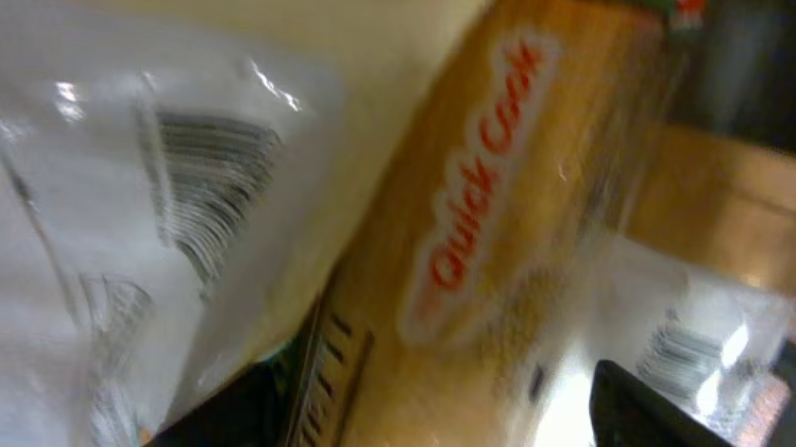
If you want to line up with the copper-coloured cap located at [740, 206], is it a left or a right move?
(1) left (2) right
2

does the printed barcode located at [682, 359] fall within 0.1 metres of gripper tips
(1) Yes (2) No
1

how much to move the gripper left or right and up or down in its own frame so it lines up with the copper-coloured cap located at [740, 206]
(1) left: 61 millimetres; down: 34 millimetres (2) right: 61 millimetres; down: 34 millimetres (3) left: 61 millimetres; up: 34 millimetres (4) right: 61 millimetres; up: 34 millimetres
4

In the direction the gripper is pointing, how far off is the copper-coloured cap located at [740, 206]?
14 millimetres

